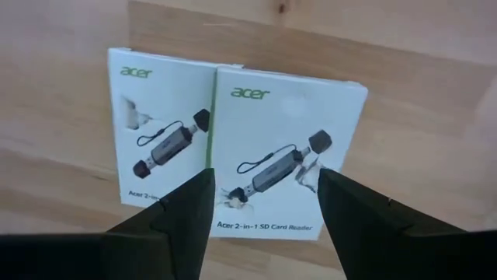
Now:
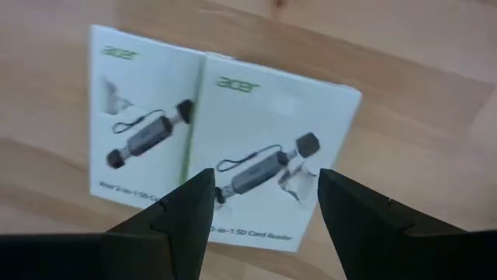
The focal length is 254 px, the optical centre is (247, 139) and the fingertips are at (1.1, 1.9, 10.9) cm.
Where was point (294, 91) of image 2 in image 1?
[303, 93]
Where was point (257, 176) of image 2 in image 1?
[275, 175]
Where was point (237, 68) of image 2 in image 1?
[248, 78]
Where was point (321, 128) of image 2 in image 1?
[332, 125]
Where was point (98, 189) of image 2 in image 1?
[128, 198]
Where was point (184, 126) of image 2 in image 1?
[202, 134]
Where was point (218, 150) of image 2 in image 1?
[237, 153]
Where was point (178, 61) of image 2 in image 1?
[192, 75]
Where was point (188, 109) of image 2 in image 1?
[204, 118]
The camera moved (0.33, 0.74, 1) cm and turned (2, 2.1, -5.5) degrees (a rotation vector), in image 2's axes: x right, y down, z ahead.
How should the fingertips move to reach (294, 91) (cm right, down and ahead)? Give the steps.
Match in image 1: (303, 93)
Lens distortion: small
Without the rotation = (303, 93) rotated by (-2, -2.1, 5.5) degrees = (297, 107)
Parallax in y = 107 − 91 = 16 px
Pixels from centre = 107 − 139 = -32 px
Depth = (focal length × move down − pixels from centre × move ahead) / parallax = (254 × 0.74 − (-32) × 1) / 16 = (187.96 − (-32)) / 16 = 219.96 / 16 = 13.7 cm
Right of the camera = (x − centre x) × depth / focal length = (294 − 247) × 13.7 / 254 = 2.5 cm
Down from the camera = (y − centre y) × depth / focal length = (91 − 139) × 13.7 / 254 = -2.6 cm
From the fingertips = (right, down, depth) − fingertips = (2.5, -2.6, 13.7) − (1.1, 1.9, 10.9) = (1.4, -4.5, 2.8) cm
If I closed now, would that point be between the fingertips? no
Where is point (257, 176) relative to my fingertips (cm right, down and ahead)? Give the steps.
Match in image 1: (275, 175)
Lens distortion: small
Without the rotation = (275, 175) rotated by (-2, -2.1, 5.5) degrees = (262, 186)
Parallax in y = 186 − 176 = 10 px
Pixels from centre = 186 − 139 = 47 px
Depth = (focal length × move down − pixels from centre × move ahead) / parallax = (254 × 0.74 − 47 × 1) / 10 = (187.96 − 47) / 10 = 140.96 / 10 = 14.1 cm
Right of the camera = (x − centre x) × depth / focal length = (257 − 247) × 14.1 / 254 = 0.6 cm
Down from the camera = (y − centre y) × depth / focal length = (176 − 139) × 14.1 / 254 = 2.1 cm
From the fingertips = (right, down, depth) − fingertips = (0.6, 2.1, 14.1) − (1.1, 1.9, 10.9) = (-0.5, 0.2, 3.2) cm
If I closed now, would that point be between the fingertips? no
